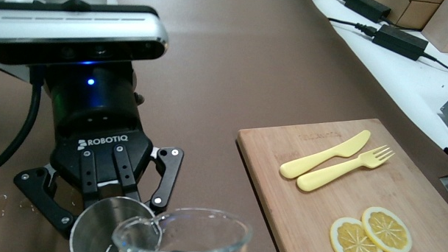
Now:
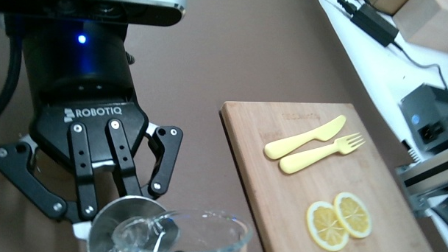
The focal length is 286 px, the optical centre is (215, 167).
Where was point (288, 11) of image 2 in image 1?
[303, 44]
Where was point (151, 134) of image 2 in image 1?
[155, 157]
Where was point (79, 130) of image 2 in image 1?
[87, 154]
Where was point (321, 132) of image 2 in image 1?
[342, 148]
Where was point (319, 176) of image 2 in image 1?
[343, 192]
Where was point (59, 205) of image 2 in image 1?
[67, 219]
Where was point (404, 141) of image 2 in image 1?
[446, 149]
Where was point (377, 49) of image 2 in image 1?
[406, 64]
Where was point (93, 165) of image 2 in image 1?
[99, 184]
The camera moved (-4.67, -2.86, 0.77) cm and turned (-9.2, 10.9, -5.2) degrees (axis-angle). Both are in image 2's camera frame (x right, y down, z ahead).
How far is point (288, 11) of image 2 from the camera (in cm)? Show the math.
Match in image 1: (303, 44)
Lens distortion: small
Without the rotation = (303, 44) rotated by (9.2, -10.9, 5.2) degrees = (264, -1)
Parallax in x = 264 − 288 = -24 px
Pixels from centre = 264 − 215 = 49 px
Depth = (focal length × move right − pixels from centre × move ahead) / parallax = (286 × (-4.67) − 49 × 0.77) / (-24) = (-1335.62 − 37.73) / (-24) = -1373.35 / (-24) = 57.2 cm
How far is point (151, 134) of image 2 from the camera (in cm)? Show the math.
Match in image 1: (155, 157)
Lens distortion: small
Without the rotation = (155, 157) rotated by (9.2, -10.9, 5.2) degrees = (97, 100)
Parallax in x = 97 − 151 = -54 px
Pixels from centre = 97 − 215 = -118 px
Depth = (focal length × move right − pixels from centre × move ahead) / parallax = (286 × (-4.67) − (-118) × 0.77) / (-54) = (-1335.62 − (-90.86)) / (-54) = -1244.76 / (-54) = 23.1 cm
